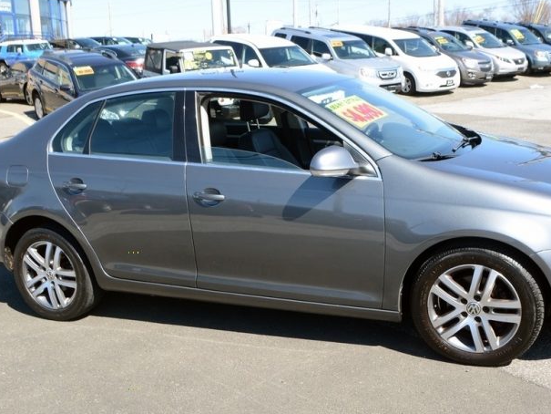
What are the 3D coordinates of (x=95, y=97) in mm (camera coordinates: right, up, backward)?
(-1234, 752, -5288)

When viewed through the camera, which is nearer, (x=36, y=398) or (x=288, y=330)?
(x=36, y=398)

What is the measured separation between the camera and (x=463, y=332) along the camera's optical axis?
14.1ft

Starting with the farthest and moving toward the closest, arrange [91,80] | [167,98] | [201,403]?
[91,80] → [167,98] → [201,403]

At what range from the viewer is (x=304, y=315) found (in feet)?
17.1

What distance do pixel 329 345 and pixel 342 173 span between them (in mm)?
1108

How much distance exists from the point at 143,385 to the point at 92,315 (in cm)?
136

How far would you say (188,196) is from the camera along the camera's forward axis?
471cm

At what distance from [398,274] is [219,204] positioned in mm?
1158

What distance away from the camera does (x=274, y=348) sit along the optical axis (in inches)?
185

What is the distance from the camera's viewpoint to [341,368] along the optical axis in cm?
433

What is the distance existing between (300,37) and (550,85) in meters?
8.88

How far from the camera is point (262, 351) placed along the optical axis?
4662 millimetres

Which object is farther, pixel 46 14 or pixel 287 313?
pixel 46 14

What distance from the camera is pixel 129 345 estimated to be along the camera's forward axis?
4889 millimetres

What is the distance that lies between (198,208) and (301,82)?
3.51 ft

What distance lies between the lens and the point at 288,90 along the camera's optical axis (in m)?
4.74

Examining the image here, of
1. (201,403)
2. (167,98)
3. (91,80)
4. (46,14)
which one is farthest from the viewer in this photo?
(46,14)

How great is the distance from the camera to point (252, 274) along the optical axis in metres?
4.64

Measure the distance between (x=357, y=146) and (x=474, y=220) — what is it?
0.82 m

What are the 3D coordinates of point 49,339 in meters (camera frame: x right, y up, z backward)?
(-1.48, -0.87, -5.06)

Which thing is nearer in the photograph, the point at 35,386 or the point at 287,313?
the point at 35,386

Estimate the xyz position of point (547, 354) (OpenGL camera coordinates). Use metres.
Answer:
(1.58, -0.85, -4.36)
